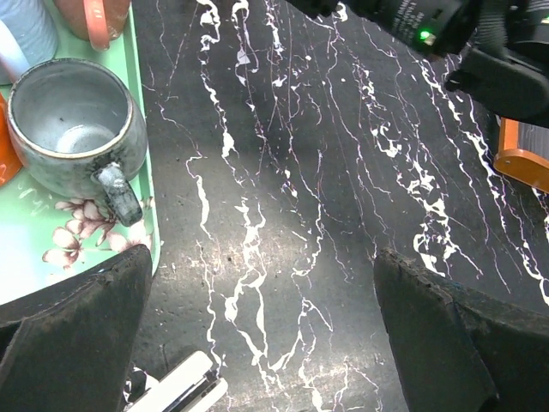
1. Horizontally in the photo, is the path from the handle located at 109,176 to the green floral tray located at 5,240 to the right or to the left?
Left.
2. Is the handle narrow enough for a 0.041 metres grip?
Yes.
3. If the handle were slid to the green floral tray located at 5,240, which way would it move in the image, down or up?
Down.
